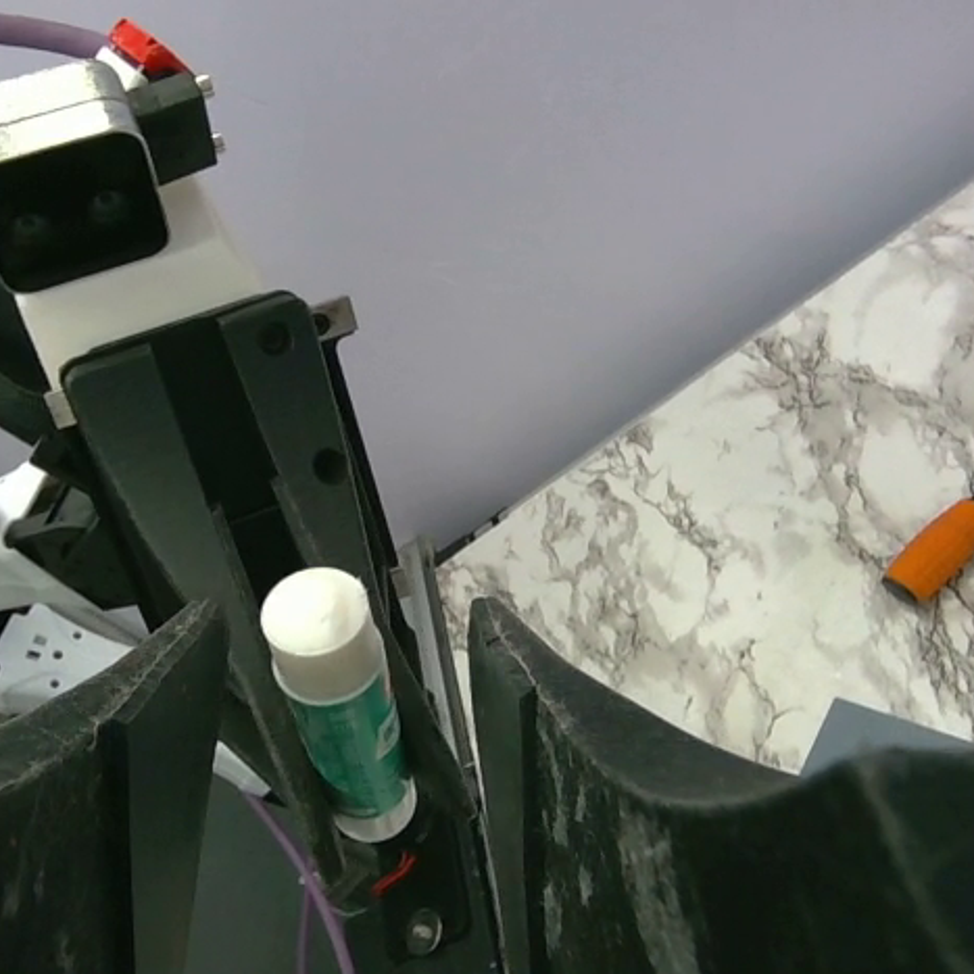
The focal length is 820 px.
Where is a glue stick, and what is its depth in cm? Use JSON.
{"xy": [332, 672], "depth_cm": 12.9}
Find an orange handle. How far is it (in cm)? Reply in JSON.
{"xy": [943, 547], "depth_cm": 44.2}
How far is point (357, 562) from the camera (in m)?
0.181
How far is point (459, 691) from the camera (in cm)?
67.3
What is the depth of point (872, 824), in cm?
3.2
